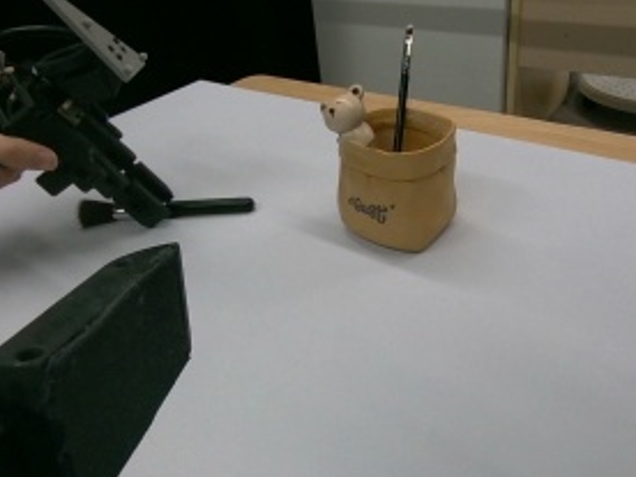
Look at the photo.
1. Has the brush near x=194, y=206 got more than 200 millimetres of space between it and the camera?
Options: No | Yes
Yes
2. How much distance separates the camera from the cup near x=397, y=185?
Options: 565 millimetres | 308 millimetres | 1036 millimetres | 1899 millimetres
308 millimetres
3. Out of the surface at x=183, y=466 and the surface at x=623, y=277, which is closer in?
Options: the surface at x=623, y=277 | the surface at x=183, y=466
the surface at x=183, y=466
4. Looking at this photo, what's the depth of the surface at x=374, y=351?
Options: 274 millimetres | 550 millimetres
274 millimetres
